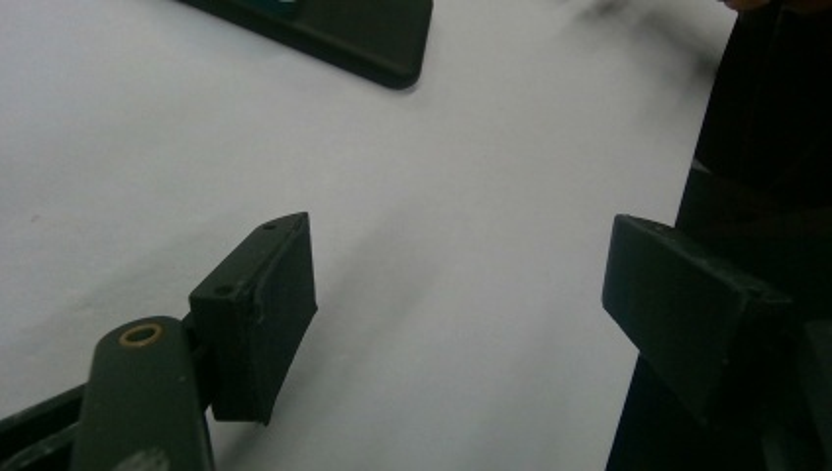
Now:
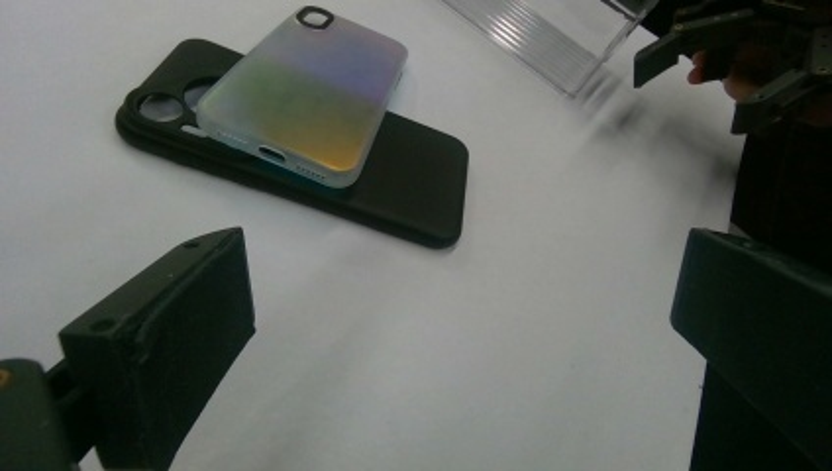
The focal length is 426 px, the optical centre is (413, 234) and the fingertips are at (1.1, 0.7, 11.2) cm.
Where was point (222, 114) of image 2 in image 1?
out of view
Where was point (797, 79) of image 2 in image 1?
out of view
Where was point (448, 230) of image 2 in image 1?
[405, 65]
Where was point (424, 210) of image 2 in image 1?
[380, 44]
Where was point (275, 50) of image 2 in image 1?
out of view
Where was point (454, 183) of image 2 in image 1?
[414, 16]
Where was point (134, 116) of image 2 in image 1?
out of view
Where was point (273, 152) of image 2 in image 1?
out of view
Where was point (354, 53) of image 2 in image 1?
out of view
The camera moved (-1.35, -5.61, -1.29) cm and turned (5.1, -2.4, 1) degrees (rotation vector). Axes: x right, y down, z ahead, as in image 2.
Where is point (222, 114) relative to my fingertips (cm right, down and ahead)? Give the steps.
Match in image 1: out of view, so can't triangulate
Estimated depth: about 17.9 cm
Right of the camera = (x - centre x) * depth / focal length = (222 - 413) * 17.9 / 426 = -8.0 cm
Down from the camera = (y - centre y) * depth / focal length = (114 - 234) * 17.9 / 426 = -5.0 cm
From the fingertips = (right, down, depth) - fingertips = (-8.0, -5.0, 17.9) - (1.1, 0.7, 11.2) = (-9.1, -5.7, 6.7) cm
Between the fingers? no
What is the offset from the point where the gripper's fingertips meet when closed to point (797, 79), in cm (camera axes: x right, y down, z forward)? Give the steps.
Match in image 1: out of view, so can't triangulate
Estimated depth: about 23.8 cm
Right of the camera: about 21.6 cm
Down from the camera: about -8.8 cm
From the fingertips = (right, down, depth) - fingertips = (21.6, -8.8, 23.8) - (1.1, 0.7, 11.2) = (20.5, -9.5, 12.6) cm
Between the fingers? no
